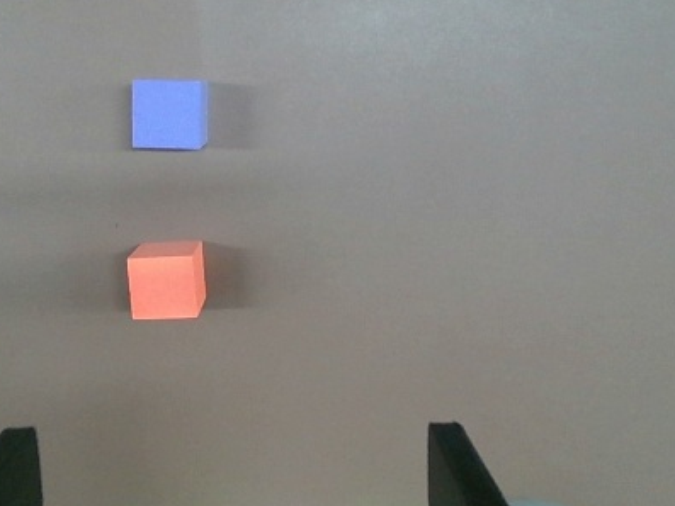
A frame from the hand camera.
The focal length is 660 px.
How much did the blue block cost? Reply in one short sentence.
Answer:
The photo can't show what the blue block cost.
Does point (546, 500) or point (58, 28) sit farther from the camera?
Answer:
Point (546, 500)
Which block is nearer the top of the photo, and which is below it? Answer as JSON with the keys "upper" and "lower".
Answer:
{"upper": "blue block", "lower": "orange block"}
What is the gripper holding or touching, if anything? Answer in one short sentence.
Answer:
The gripper isn't holding anything, as its jaws are open and empty.
